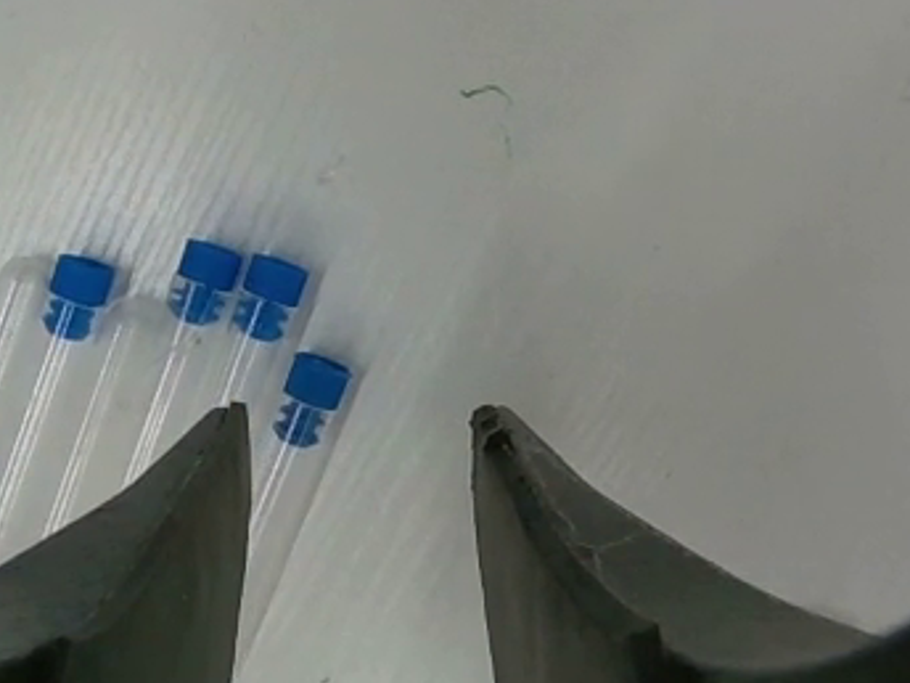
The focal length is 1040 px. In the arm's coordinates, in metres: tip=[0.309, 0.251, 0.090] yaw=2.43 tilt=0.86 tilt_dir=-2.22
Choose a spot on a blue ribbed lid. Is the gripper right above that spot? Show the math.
Blue ribbed lid: pixel (210, 266)
Going straight down, the gripper lands at: (389, 374)
Offset right in the image: about -0.037 m
Offset up in the image: about 0.025 m
Image right, in the arm's axes = (cos(yaw), sin(yaw)) = (cos(2.43), sin(2.43)) = (-0.757, 0.653)
Image up, in the arm's axes = (-sin(yaw), cos(yaw)) = (-0.653, -0.757)
Move = offset right * image right + offset up * image up = -0.037 * (-0.757, 0.653) + 0.025 * (-0.653, -0.757) = (0.012, -0.043) m
Goal = tip + move = (0.309, 0.251) + (0.012, -0.043) = (0.321, 0.208) m
Distance to move = sqrt(0.012^2 + (-0.043)^2) = 0.045 m
Lined up (within 0.02 m)? 0.045 >= 0.02, so no
